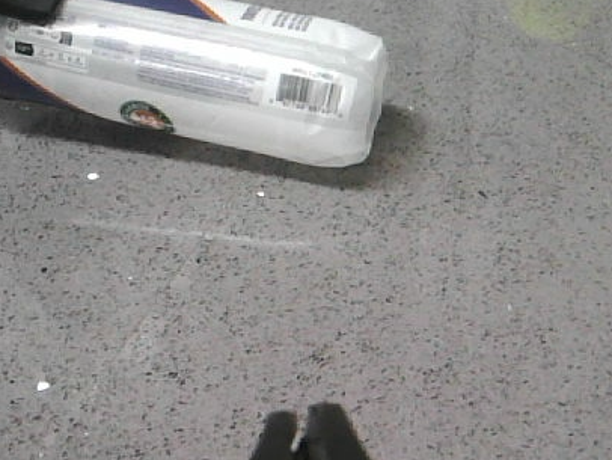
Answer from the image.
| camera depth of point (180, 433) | 0.30 metres. |
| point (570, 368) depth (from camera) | 0.32 metres. |
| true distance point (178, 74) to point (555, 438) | 0.25 metres. |
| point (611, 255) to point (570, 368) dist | 0.07 metres. |
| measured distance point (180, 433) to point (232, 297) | 0.07 metres. |
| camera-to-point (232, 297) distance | 0.35 metres. |
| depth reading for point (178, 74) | 0.38 metres. |
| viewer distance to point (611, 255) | 0.36 metres. |
